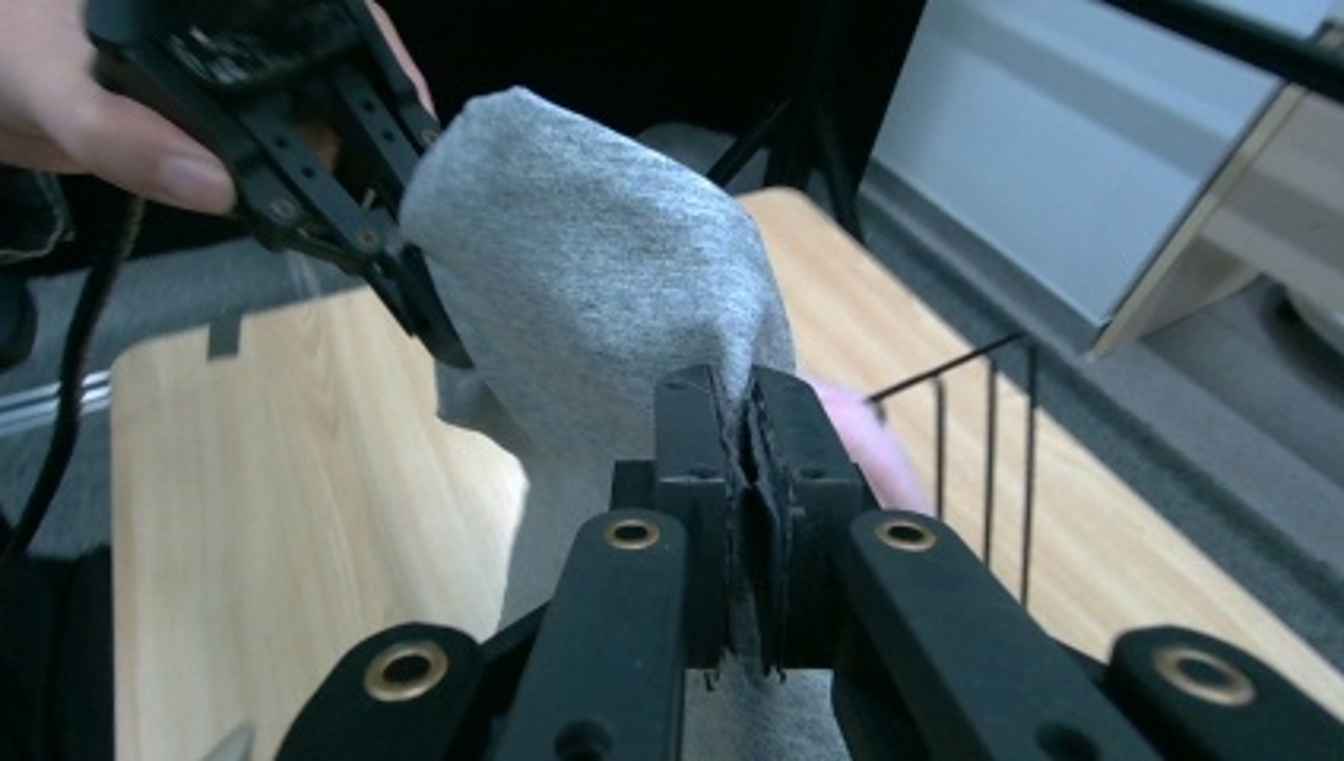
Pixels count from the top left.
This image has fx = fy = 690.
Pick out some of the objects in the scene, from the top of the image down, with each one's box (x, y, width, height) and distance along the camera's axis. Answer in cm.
- white cabinet: [875, 0, 463, 327], 133.3 cm
- black wire basket: [869, 333, 168, 273], 50.6 cm

